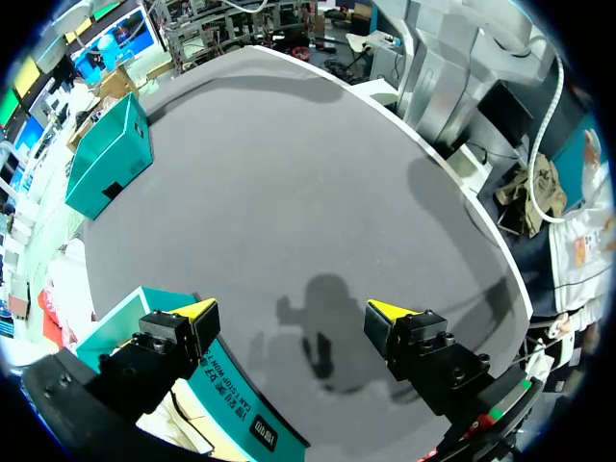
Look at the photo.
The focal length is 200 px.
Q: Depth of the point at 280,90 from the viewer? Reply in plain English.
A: Close to 52.0 cm.
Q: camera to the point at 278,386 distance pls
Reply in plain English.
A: About 26.5 cm.
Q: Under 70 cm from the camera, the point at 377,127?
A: yes
